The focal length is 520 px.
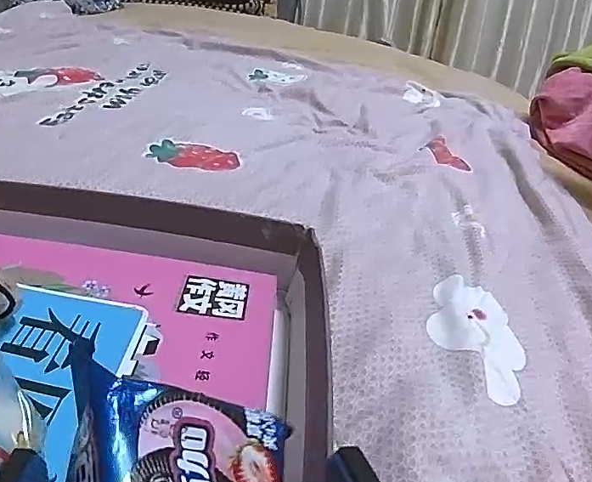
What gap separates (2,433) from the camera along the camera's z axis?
0.342 ft

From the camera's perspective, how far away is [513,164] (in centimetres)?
57.7

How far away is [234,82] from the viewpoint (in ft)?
2.108

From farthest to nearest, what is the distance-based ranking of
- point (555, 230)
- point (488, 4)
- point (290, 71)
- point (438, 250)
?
point (488, 4)
point (290, 71)
point (555, 230)
point (438, 250)

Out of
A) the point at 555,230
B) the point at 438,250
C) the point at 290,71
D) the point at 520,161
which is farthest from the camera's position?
the point at 290,71

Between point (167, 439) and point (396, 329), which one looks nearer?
point (167, 439)

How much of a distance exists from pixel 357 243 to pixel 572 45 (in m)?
2.803

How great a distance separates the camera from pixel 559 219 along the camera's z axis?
1.433 feet

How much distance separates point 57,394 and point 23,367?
2.2cm

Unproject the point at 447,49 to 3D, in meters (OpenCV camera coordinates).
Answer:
(0.820, -1.008, 2.543)

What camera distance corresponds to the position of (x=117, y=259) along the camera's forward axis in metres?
0.263

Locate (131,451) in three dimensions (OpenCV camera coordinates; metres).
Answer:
(-0.036, 0.047, 0.105)

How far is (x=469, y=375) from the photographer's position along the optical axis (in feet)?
0.766

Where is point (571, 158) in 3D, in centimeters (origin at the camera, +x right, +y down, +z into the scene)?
(45.1, -14.6, 75.9)

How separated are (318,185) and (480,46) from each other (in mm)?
2506

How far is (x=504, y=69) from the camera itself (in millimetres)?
2543

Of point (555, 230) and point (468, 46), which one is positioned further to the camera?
point (468, 46)

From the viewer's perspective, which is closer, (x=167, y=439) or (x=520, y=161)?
(x=167, y=439)

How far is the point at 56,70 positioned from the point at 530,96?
262.1 centimetres

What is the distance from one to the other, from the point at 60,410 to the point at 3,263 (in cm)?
11.4

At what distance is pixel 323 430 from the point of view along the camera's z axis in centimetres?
15.1

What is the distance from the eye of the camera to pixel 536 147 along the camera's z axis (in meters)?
0.781

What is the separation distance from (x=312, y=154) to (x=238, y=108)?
12.0cm
